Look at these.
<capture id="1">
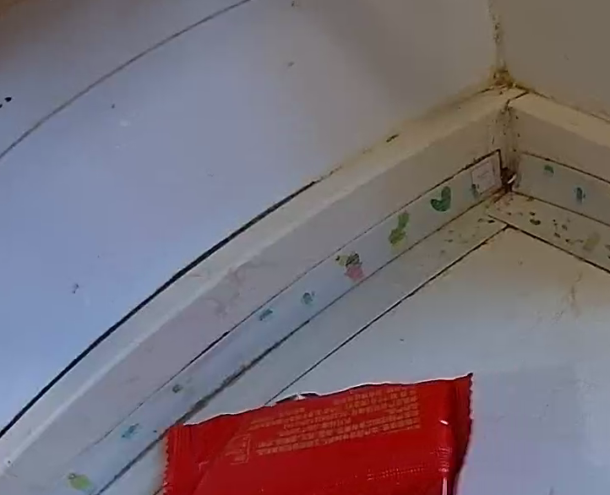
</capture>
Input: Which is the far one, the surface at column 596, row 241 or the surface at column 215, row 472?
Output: surface at column 596, row 241
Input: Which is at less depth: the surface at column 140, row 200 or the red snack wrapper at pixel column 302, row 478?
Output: red snack wrapper at pixel column 302, row 478
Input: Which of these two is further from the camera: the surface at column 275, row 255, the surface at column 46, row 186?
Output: surface at column 275, row 255
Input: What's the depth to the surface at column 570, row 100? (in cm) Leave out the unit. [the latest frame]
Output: 15.8
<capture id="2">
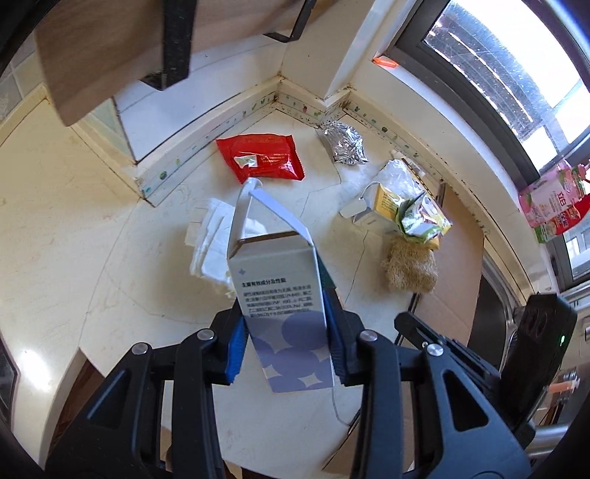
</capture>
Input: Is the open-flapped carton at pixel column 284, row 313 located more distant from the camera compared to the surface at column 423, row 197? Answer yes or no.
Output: no
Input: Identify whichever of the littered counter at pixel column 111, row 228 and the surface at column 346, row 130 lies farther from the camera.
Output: surface at column 346, row 130
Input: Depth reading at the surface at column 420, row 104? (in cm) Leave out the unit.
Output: 31.8
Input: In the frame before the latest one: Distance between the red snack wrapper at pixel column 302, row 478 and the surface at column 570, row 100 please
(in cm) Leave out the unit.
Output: 14.5
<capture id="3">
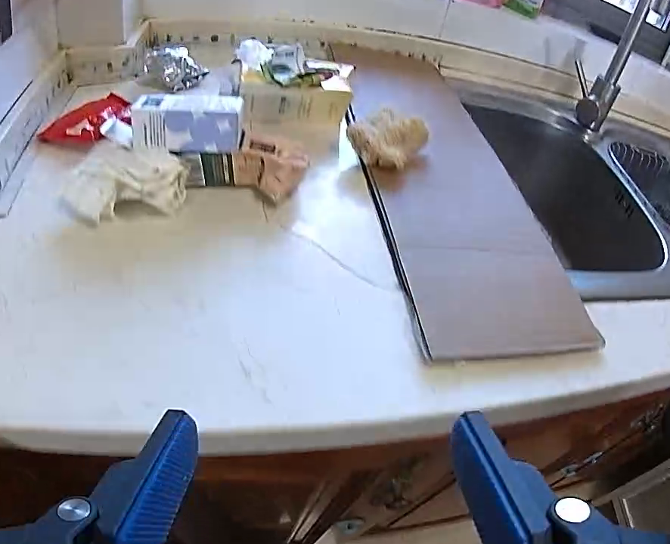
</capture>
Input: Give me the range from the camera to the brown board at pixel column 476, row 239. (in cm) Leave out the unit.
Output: 40.1
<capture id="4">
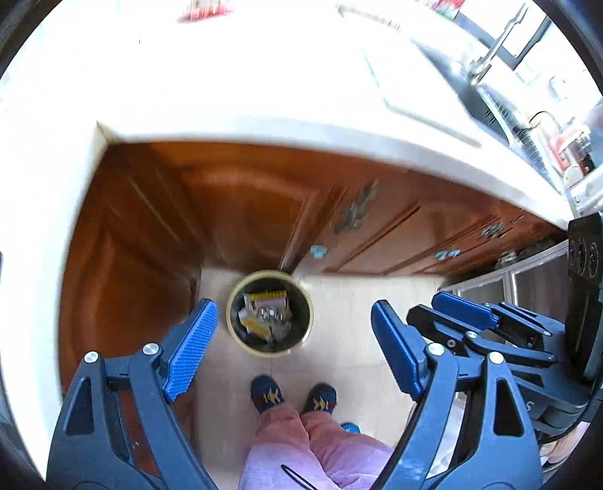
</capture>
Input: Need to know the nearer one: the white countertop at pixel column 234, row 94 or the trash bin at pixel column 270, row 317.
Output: white countertop
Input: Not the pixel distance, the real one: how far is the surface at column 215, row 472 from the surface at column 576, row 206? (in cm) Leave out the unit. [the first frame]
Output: 13.7
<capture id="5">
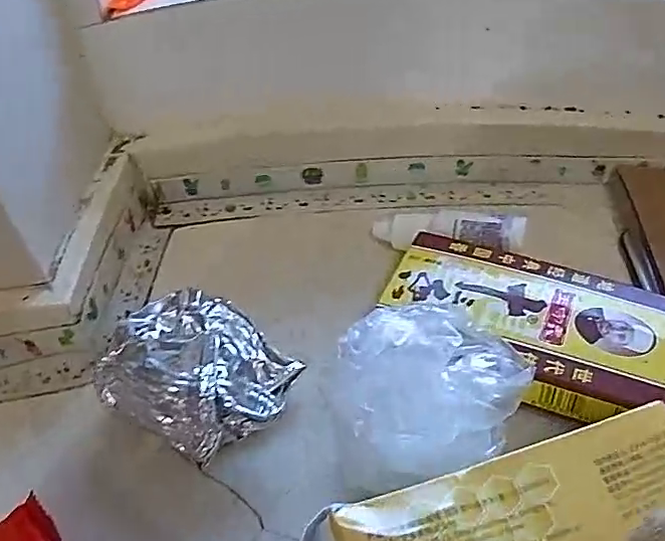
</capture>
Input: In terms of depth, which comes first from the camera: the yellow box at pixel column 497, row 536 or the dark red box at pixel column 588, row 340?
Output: yellow box
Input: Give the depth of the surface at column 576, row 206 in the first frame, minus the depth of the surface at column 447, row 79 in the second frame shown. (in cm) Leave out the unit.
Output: -16.8
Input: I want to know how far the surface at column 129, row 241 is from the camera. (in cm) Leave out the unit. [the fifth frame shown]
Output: 31.1
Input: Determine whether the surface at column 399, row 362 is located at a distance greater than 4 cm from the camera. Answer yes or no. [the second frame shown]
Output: yes
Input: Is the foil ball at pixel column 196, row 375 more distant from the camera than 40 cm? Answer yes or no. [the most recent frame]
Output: no
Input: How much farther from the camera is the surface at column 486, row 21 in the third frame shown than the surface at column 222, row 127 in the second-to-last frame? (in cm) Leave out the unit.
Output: 48.3
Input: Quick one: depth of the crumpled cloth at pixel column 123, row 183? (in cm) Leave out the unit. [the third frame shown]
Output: 31.5
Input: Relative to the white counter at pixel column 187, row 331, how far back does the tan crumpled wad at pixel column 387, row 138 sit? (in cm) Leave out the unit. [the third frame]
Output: 14.2
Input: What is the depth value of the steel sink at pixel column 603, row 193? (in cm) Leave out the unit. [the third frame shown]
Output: 65.9
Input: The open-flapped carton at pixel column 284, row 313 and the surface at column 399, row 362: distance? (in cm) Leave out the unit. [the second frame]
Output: 5.2
